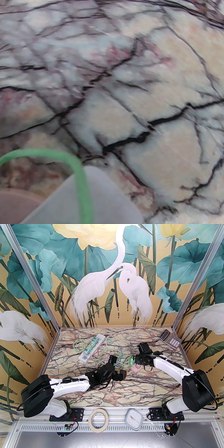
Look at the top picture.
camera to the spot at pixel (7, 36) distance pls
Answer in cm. 18.1 centimetres
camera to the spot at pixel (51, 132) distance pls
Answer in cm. 16.8 centimetres
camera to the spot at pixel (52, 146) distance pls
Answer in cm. 16.6 centimetres
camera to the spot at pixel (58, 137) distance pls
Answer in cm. 16.9 centimetres
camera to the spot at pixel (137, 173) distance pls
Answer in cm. 17.3 centimetres
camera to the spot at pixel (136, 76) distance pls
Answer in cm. 19.2 centimetres
